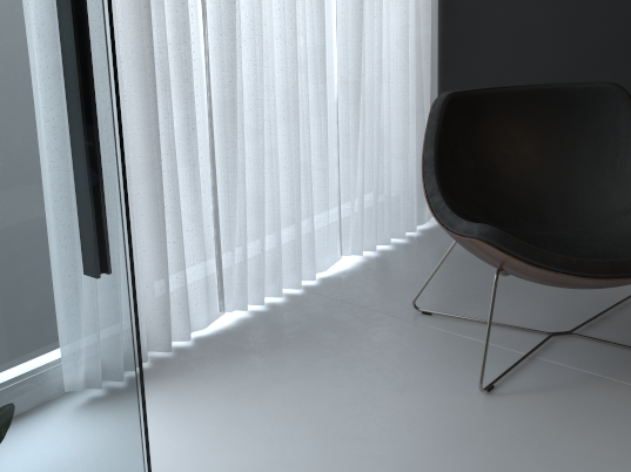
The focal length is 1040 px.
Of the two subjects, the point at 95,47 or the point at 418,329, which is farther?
the point at 418,329

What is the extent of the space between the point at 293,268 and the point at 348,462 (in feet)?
3.53

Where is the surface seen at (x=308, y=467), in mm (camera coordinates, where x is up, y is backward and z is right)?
(-548, -2481, -18)

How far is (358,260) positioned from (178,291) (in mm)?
905

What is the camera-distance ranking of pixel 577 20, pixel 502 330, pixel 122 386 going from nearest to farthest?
pixel 122 386 < pixel 502 330 < pixel 577 20

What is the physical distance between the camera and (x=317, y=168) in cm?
349

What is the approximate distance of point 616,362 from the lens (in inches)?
117

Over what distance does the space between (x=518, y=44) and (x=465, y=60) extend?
228mm

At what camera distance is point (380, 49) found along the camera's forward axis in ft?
11.8

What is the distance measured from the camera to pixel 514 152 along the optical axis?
3248 mm

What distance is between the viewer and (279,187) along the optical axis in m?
3.32

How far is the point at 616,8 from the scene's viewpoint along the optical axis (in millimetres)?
3461

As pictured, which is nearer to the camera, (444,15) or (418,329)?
(418,329)

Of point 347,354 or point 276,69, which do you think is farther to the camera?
point 276,69

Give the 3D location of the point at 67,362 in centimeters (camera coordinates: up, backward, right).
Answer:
(-16, -132, -32)

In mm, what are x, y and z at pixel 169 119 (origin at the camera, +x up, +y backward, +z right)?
(330, -2903, -411)

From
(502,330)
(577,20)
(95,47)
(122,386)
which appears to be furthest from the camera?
(577,20)

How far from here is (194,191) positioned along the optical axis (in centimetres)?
302

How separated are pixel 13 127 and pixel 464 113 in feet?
7.13

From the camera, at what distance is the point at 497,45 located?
377 centimetres

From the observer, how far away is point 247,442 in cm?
260

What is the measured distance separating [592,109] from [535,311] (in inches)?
25.7

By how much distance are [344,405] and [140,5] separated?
1193 mm
